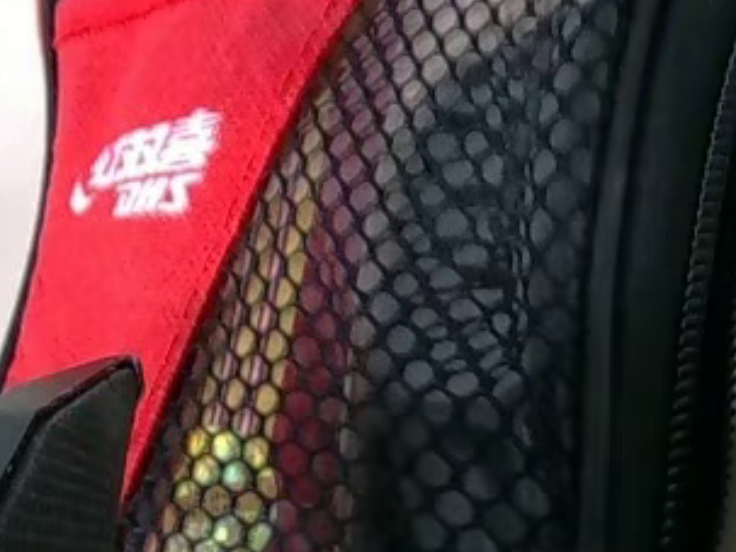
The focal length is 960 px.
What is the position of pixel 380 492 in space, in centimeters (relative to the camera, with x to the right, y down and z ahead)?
(0.1, 2.2, 9.7)

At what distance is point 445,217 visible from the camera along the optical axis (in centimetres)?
10.8

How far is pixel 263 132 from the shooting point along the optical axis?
128 millimetres

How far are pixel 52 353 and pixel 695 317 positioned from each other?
0.294 ft

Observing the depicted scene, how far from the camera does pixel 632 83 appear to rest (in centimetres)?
9.9

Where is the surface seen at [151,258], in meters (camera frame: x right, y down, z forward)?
(-0.031, -0.002, 0.137)

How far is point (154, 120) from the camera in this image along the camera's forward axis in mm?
147

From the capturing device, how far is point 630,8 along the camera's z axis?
0.10 m

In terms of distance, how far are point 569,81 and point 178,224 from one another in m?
0.06

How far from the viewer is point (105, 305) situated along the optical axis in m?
0.14

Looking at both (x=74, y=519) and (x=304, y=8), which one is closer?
(x=74, y=519)

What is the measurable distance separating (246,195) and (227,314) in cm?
1.6

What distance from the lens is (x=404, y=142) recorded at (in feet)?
0.38

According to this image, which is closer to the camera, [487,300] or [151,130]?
[487,300]

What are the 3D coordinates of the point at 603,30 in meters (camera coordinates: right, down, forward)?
(0.025, -0.026, 0.102)

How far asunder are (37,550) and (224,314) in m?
0.06

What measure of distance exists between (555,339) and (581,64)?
0.098 ft

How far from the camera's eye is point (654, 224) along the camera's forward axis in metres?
0.10

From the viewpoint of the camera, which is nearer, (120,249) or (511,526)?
(511,526)

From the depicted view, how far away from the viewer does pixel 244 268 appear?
0.12m
